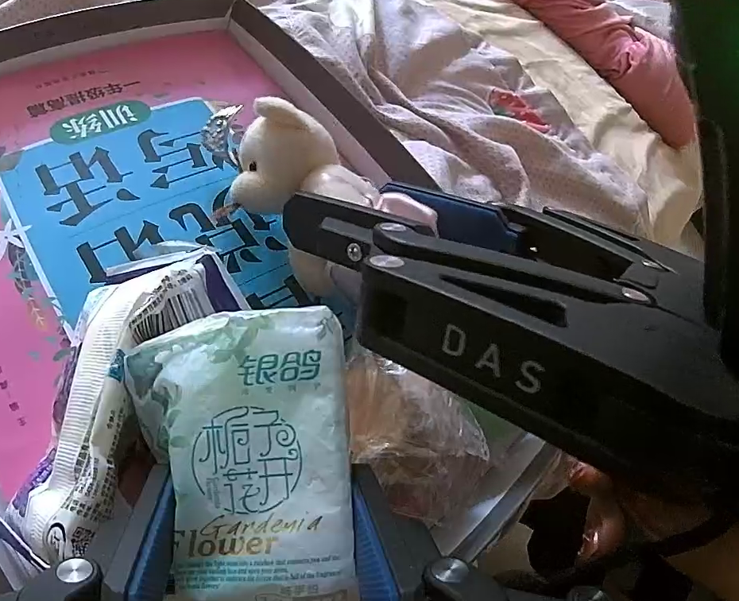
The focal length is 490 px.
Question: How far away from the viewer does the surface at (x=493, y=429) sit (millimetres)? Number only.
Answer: 181

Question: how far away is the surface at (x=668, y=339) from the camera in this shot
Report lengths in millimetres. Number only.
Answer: 82

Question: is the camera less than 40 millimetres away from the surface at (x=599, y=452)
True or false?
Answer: false

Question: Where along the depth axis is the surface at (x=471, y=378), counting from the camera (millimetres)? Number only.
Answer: 86

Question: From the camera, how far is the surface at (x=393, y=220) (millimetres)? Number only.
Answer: 137

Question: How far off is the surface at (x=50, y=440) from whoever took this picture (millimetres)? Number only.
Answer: 127

